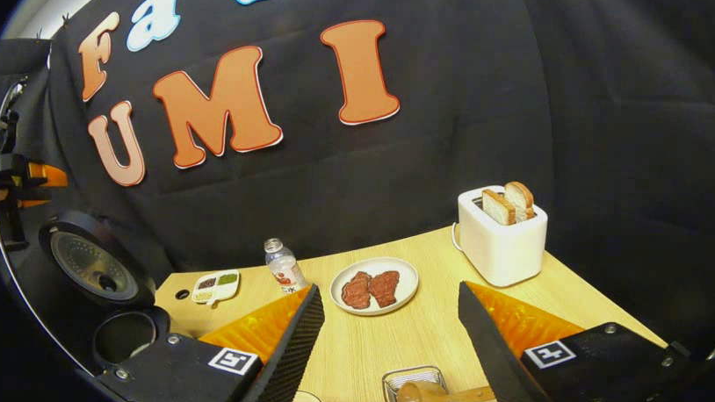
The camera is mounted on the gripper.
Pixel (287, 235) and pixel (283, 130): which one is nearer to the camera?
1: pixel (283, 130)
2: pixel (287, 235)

1

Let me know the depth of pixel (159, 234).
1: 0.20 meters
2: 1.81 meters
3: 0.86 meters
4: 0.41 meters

3

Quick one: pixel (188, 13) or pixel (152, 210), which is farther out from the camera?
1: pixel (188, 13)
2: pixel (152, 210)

2

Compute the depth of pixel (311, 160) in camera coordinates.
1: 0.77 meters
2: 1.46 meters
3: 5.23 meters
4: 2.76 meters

1

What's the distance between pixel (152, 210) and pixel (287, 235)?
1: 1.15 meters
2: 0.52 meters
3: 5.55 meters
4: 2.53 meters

2

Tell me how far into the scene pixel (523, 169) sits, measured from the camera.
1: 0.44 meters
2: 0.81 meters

2

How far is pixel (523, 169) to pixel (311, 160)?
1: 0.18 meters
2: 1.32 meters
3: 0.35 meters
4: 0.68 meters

4

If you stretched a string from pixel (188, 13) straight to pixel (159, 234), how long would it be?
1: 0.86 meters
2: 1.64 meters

1

